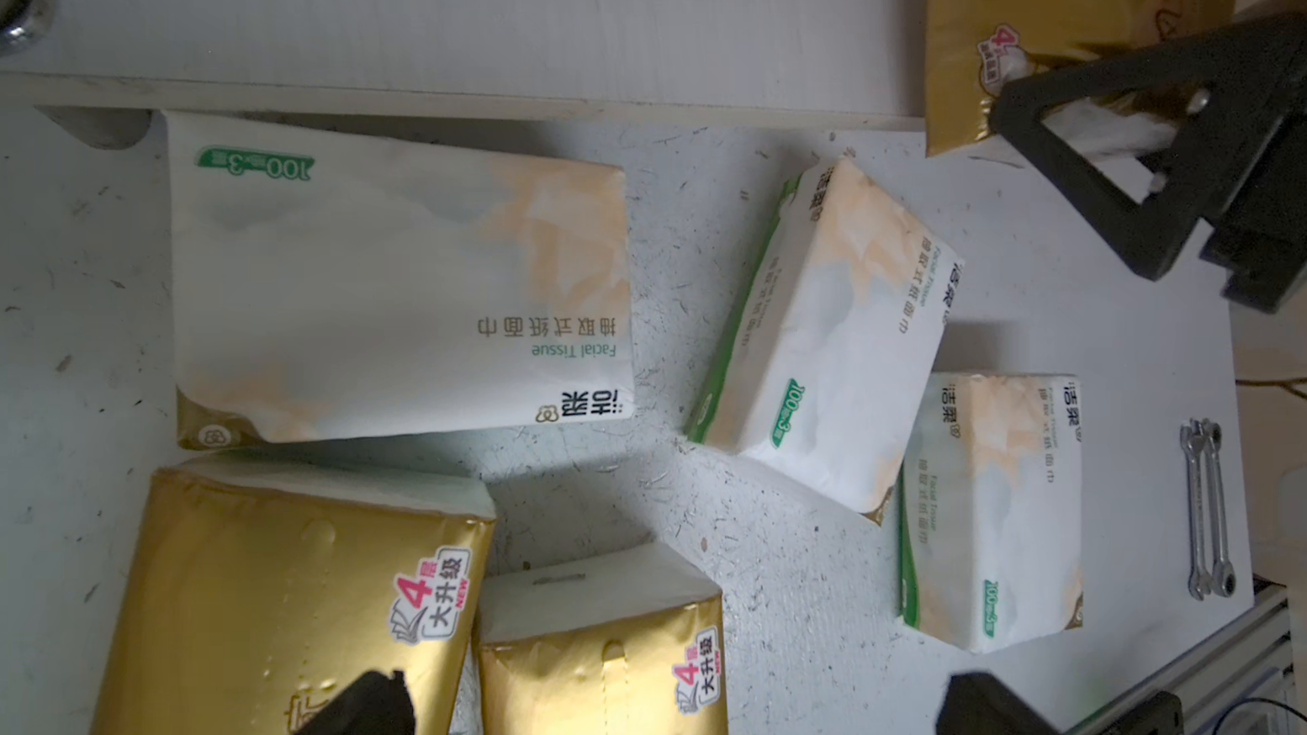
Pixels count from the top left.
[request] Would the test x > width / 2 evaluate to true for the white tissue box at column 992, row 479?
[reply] Yes.
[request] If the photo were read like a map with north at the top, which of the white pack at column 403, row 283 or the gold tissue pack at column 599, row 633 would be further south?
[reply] The gold tissue pack.
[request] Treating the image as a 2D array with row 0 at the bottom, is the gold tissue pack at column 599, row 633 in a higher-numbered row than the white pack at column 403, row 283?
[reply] No.
